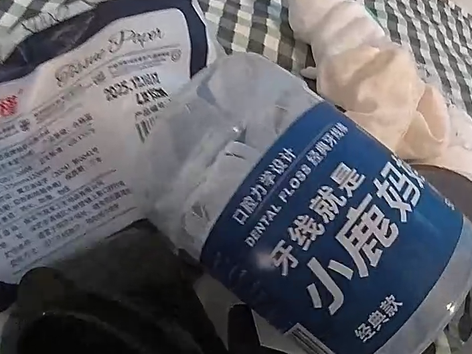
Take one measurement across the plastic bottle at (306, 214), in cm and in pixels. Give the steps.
Actual size ~ 5.0 cm
Edge pixels: (238, 298), (370, 137)
Apparent size = sqrt((370 - 238)**2 + (298 - 137)**2) = 208 px
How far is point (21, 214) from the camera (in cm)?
12.1
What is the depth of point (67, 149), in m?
0.126
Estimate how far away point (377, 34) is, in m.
0.193
